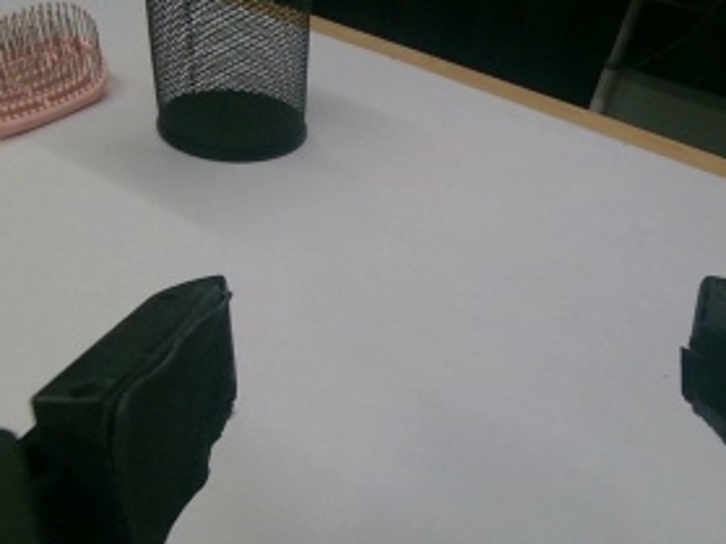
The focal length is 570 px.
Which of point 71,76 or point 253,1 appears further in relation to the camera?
point 71,76

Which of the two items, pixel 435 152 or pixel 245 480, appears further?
pixel 435 152

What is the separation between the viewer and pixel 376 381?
199 millimetres

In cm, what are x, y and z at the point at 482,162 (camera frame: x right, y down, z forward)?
(7.3, -6.7, 34.0)

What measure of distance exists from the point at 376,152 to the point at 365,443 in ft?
0.65

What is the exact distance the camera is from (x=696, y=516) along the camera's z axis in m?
0.17

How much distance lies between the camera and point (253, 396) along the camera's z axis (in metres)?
0.19

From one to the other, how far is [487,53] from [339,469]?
2083mm

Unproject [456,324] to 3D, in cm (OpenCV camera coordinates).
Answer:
(3.8, 2.1, 22.6)

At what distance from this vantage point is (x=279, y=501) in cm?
16.2

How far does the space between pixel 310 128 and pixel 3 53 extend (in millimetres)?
172

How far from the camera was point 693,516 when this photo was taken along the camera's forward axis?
6.59 inches

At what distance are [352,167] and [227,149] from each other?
0.07 metres

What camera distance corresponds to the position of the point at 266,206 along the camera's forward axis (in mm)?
277

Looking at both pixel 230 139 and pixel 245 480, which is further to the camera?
pixel 230 139

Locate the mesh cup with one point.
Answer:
[227, 61]

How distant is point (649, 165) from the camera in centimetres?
36.6

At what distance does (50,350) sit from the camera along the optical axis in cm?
19.7
